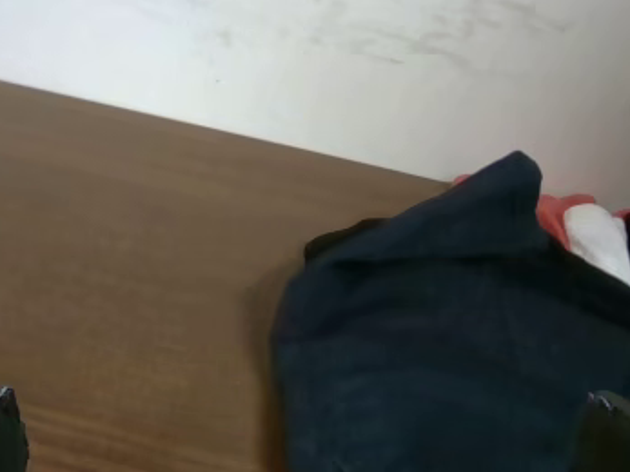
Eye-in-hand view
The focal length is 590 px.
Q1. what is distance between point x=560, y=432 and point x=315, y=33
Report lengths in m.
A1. 0.417 meters

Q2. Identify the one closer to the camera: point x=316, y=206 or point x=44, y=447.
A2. point x=44, y=447

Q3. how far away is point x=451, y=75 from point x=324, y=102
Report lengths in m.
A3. 0.130 meters

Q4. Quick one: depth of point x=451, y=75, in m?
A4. 0.585 meters

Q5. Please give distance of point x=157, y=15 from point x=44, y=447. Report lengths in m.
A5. 0.426 meters

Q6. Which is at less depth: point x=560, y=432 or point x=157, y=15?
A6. point x=560, y=432

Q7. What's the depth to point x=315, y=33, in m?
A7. 0.567 meters

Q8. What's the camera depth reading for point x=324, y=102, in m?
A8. 0.603 meters

